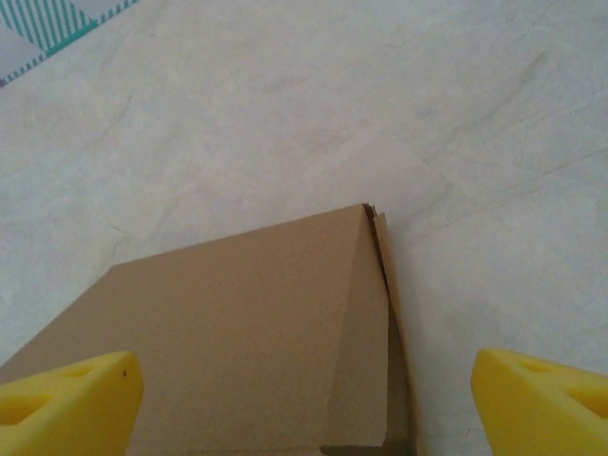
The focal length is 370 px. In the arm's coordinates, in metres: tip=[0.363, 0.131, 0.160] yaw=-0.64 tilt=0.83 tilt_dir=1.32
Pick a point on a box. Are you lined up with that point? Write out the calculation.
Box: at (296, 298)
Spot straight below the gripper: (396, 353)
Gap right in the image ≈ -0.026 m
Gap up in the image ≈ 0.024 m
Image right, in the arm's axes = (cos(yaw), sin(yaw)) = (cos(-0.64), sin(-0.64)) = (0.802, -0.597)
Image up, in the arm's axes = (-sin(yaw), cos(yaw)) = (0.597, 0.802)
Move = gap right × image right + gap up × image up = -0.026 × (0.802, -0.597) + 0.024 × (0.597, 0.802) = (-0.007, 0.035) m
Goal = tip + move = (0.363, 0.131) + (-0.007, 0.035) = (0.356, 0.166) m
Length of the move = √((-0.007)² + 0.035²) = 0.036 m
Lined up (within 0.02 m)? 0.036 ≥ 0.02, so no
